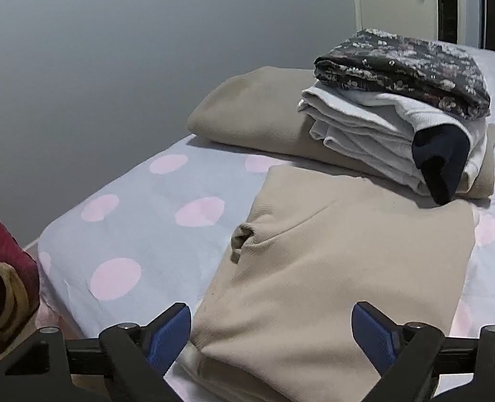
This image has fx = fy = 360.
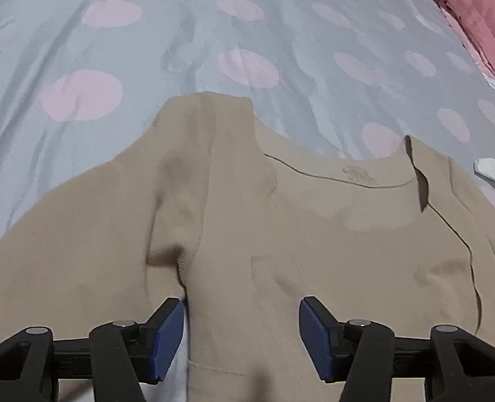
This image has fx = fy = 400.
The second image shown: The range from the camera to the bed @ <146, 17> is 17 in.
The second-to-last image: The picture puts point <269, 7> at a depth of 72 in.
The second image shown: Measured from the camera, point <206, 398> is 8 in away.
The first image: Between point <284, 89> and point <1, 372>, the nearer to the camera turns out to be point <1, 372>.
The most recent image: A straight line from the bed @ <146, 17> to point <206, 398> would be 16 in long.
